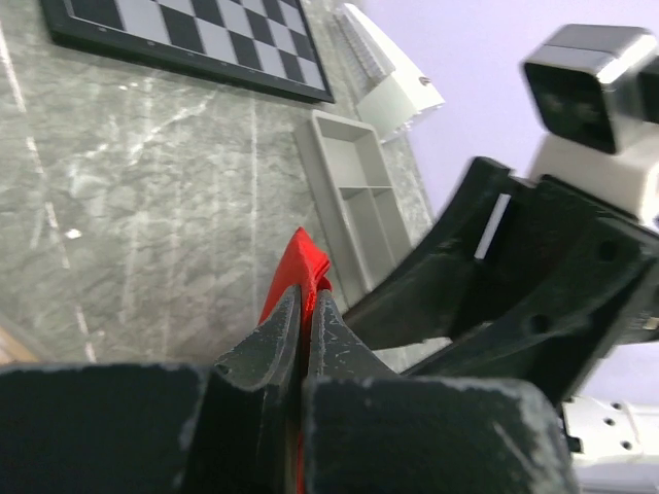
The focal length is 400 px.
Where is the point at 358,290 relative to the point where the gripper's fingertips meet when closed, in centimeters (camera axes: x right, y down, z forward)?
(3.8, 2.5, 27.0)

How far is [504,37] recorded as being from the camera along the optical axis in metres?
0.651

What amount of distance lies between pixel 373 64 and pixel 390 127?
0.092 meters

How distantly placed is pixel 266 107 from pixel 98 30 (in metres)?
0.177

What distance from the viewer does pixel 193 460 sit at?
0.035 meters

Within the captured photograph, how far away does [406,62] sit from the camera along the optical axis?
0.571 meters

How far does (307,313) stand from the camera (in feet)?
0.390

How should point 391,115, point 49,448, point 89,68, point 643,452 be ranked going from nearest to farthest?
point 49,448, point 89,68, point 643,452, point 391,115

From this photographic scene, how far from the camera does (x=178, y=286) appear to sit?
28.1 cm

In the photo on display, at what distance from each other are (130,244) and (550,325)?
242mm

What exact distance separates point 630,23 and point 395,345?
643 mm

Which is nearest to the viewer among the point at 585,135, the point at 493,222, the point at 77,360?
the point at 585,135

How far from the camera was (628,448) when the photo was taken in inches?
14.65

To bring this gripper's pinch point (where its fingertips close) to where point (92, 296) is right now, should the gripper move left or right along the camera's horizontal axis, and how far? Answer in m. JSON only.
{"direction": "left", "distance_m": 0.132}

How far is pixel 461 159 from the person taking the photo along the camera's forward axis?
713 mm

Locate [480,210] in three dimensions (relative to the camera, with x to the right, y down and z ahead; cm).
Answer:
(6.9, -1.8, 18.4)

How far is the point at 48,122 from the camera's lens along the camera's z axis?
9.56 inches

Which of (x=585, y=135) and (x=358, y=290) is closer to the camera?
(x=585, y=135)

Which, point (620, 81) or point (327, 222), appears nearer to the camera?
point (620, 81)

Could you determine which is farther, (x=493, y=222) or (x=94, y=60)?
(x=94, y=60)

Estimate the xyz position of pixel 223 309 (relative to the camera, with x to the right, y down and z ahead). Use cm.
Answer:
(-7.9, 4.5, 30.5)

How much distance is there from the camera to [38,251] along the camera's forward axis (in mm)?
219

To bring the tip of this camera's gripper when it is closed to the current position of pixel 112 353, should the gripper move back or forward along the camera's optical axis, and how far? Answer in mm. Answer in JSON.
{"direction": "forward", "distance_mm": 85}

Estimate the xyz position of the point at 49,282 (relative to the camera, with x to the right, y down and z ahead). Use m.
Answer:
(-0.153, 0.018, 0.219)

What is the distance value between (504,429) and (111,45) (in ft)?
1.073

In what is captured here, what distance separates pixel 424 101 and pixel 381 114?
6.1 centimetres

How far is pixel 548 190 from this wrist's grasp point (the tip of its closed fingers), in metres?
0.109
